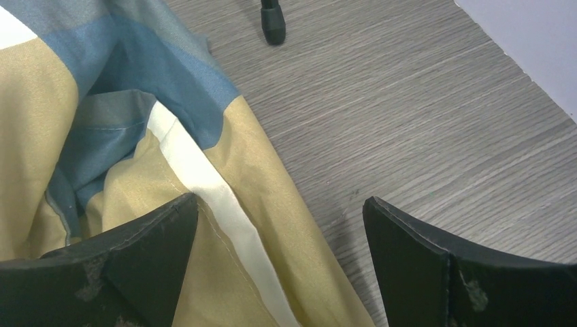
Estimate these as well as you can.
Say how far the point at (130, 97) is from the point at (311, 197). In centimetres, please. Round it. Number only. 13
In this image, is the point at (312, 43) over 16 centimeters away from the camera? yes
depth of the point at (245, 142)
In centimetres, please. Round it. Number only. 15
What is the depth value of the point at (130, 97)? In centimetres, please. Round it. Number only. 18
The point at (311, 197) — depth? In centimetres, please. Round it. Number only. 19
How far is the point at (173, 92) from me, looking through this camera? In centimetres, please. Round it. Number only. 17
How far off is the point at (454, 161) from whoever took this picture? In centimetres, please. Round it. Number only. 19
